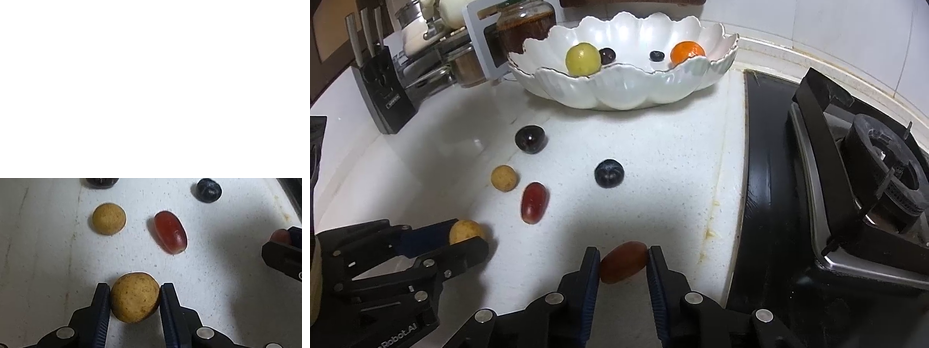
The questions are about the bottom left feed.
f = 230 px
1. What's the span of the red grape at (170, 231) along its longest direction?
The longest side of the red grape at (170, 231) is approximately 3.0 cm.
2. Compare the depth of the smaller tan fruit at (108, 218) and the tan round fruit at (135, 297). Which is farther?
Checking the smaller tan fruit at (108, 218) against the tan round fruit at (135, 297), the farther from the camera turns out to be the smaller tan fruit.
3. What's the red grape at (170, 231)'s width?
The real-world width of the red grape at (170, 231) is close to 1.8 cm.
4. Which is further off, the blue-black berry at (207, 190) or the red grape at (170, 231)?
In terms of distance to the camera, between the blue-black berry at (207, 190) and the red grape at (170, 231) the larger belongs to the blue-black berry.
